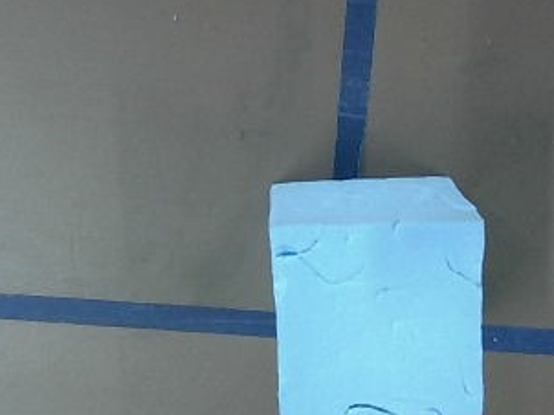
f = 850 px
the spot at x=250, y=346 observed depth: 307 millimetres
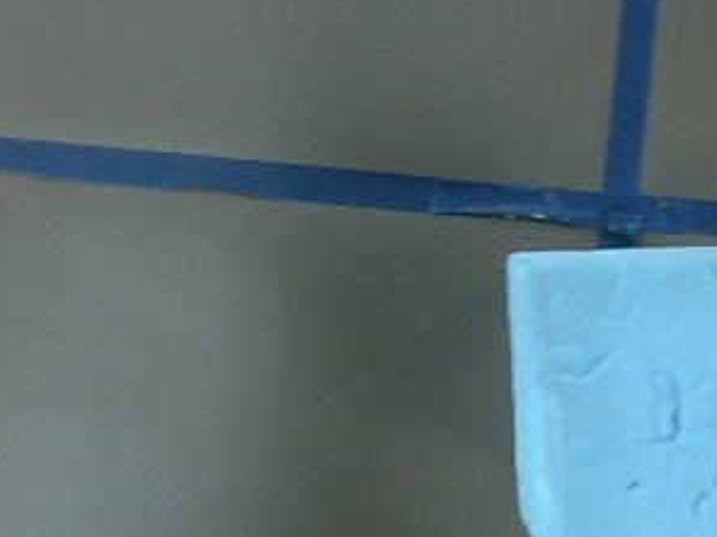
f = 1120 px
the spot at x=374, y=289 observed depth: 311 millimetres
